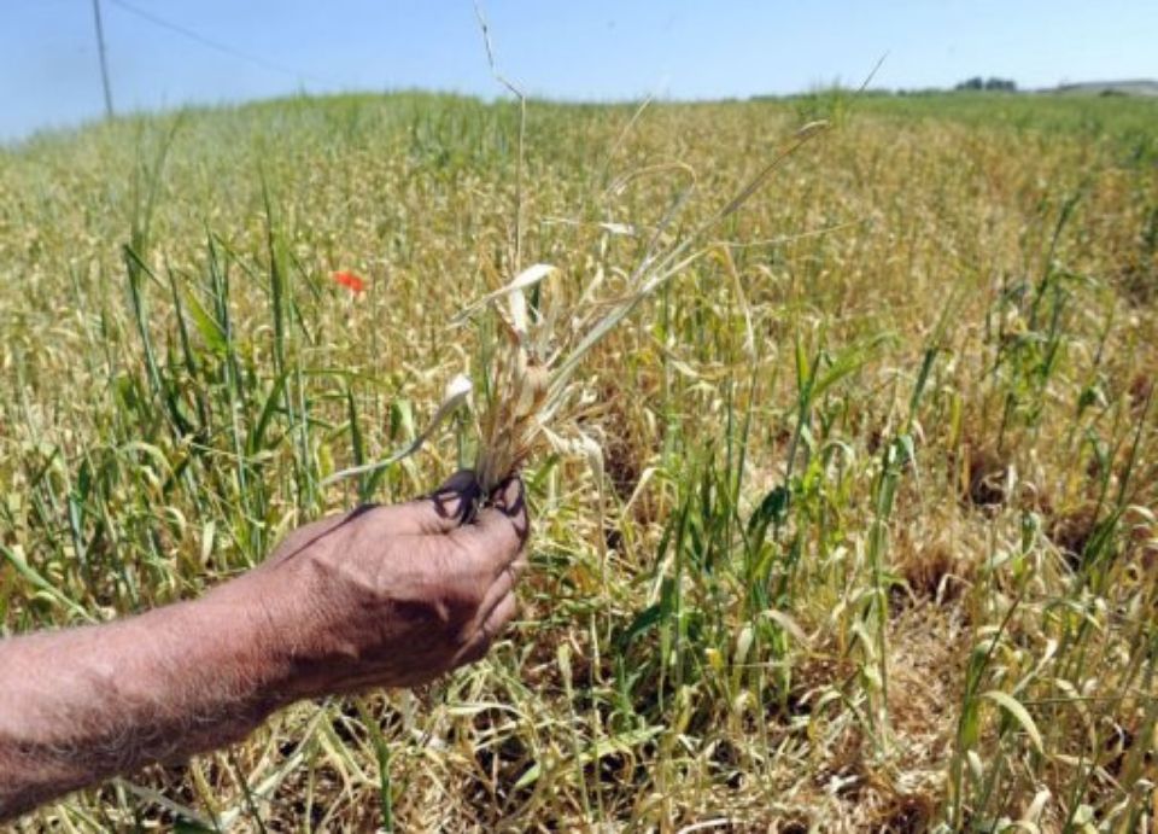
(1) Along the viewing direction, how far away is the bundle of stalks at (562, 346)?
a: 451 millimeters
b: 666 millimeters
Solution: b
